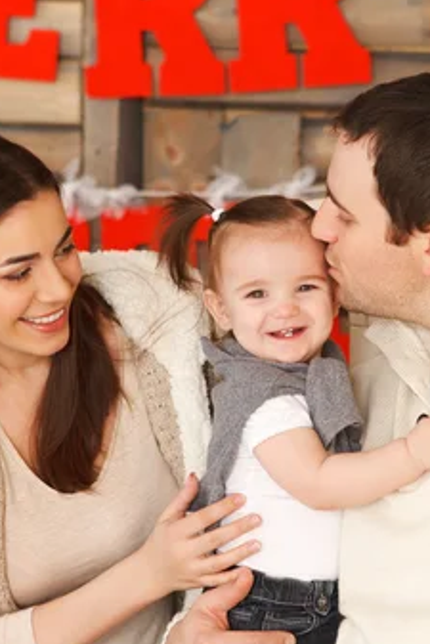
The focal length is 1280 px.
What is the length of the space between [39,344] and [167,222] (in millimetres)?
336

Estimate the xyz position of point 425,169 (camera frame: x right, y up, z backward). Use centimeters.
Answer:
(27, 20, -166)

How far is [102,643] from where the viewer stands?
195 cm

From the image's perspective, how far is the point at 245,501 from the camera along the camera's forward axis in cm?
180

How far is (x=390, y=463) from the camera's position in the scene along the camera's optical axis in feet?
5.33

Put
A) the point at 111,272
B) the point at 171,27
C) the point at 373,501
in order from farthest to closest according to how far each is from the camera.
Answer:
the point at 171,27 > the point at 111,272 > the point at 373,501

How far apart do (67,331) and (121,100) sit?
1436mm

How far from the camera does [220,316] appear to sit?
190 cm

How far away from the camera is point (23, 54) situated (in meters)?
3.25

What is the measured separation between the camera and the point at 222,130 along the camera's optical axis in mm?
3276

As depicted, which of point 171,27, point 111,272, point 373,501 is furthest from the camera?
point 171,27

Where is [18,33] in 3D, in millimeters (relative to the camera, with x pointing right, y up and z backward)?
(-507, 743, -3283)

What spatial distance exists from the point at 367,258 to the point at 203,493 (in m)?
0.42

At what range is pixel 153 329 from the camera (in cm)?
200

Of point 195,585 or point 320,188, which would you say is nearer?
point 195,585

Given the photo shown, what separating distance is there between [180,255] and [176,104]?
4.39ft

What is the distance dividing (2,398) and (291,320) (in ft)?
1.60

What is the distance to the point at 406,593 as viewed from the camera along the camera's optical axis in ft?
5.47

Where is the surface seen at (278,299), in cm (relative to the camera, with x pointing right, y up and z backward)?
(9, 3, -181)

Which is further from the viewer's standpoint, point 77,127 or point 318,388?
point 77,127

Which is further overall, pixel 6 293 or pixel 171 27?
pixel 171 27

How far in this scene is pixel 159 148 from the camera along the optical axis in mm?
3278

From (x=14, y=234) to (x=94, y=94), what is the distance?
4.74 ft
